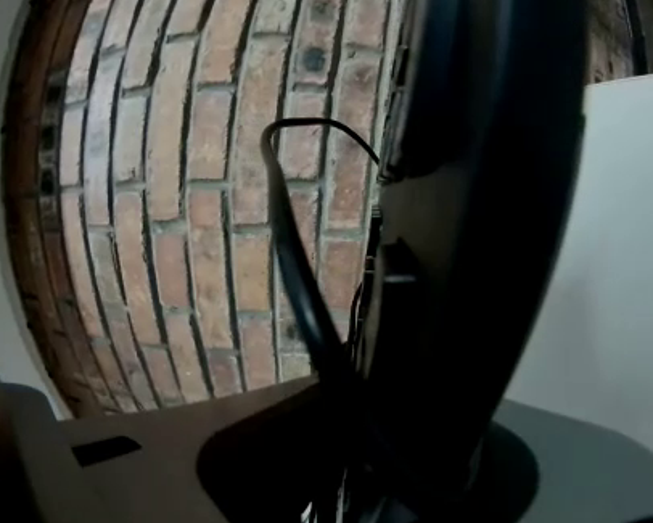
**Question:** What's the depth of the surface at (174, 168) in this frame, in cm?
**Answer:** 32.1 cm

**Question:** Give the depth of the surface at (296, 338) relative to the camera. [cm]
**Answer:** 40.7 cm

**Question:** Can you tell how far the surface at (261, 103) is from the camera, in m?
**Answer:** 0.302 m

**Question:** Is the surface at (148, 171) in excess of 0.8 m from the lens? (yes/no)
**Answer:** no

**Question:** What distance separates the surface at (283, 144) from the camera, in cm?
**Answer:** 31.9 cm

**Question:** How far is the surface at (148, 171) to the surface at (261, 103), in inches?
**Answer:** 7.5 in

